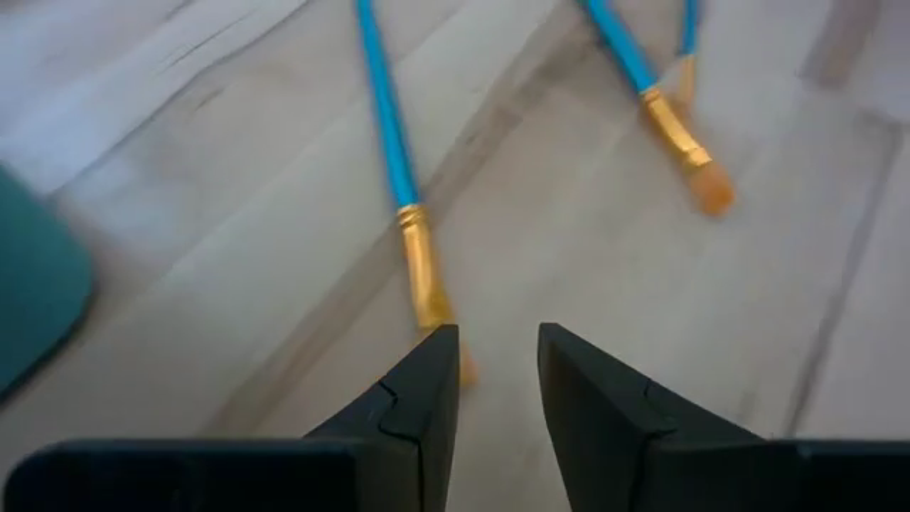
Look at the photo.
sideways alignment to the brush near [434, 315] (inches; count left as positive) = +0.7
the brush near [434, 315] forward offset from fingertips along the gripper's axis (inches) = 0.9
